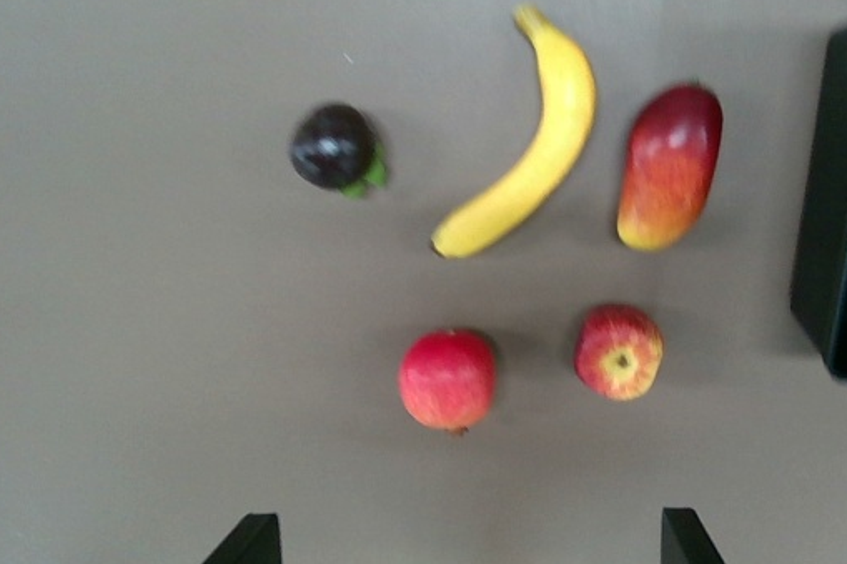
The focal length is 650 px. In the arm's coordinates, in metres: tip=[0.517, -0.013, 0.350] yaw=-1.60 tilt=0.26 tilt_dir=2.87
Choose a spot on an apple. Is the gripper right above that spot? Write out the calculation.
Apple: at (619, 350)
Going straight down, the gripper lands at: (529, 217)
Offset right in the picture ≈ 0.067 m
Offset up in the picture ≈ -0.094 m
Picture right, in the arm's axes = (cos(yaw), sin(yaw)) = (cos(-1.60), sin(-1.60)) = (-0.029, -1.000)
Picture up, in the arm's axes = (-sin(yaw), cos(yaw)) = (1.000, -0.029)
Move = offset right × picture right + offset up × picture up = 0.067 × (-0.029, -1.000) + (-0.094) × (1.000, -0.029) = (-0.096, -0.064) m
Goal = tip + move = (0.517, -0.013) + (-0.096, -0.064) = (0.421, -0.077) m
Length of the move = √((-0.096)² + (-0.064)²) = 0.115 m
Lined up (within 0.02 m)? 0.115 ≥ 0.02, so no
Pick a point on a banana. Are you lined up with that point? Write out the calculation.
Banana: at (528, 158)
Going straight down, the gripper lands at: (529, 217)
Offset right in the picture ≈ 0.000 m
Offset up in the picture ≈ 0.043 m
Picture right, in the arm's axes = (cos(yaw), sin(yaw)) = (cos(-1.60), sin(-1.60)) = (-0.029, -1.000)
Picture up, in the arm's axes = (-sin(yaw), cos(yaw)) = (1.000, -0.029)
Move = offset right × picture right + offset up × picture up = 0.000 × (-0.029, -1.000) + 0.043 × (1.000, -0.029) = (0.043, -0.001) m
Goal = tip + move = (0.517, -0.013) + (0.043, -0.001) = (0.560, -0.014) m
Length of the move = √(0.043² + (-0.001)²) = 0.043 m
Lined up (within 0.02 m)? 0.043 ≥ 0.02, so no
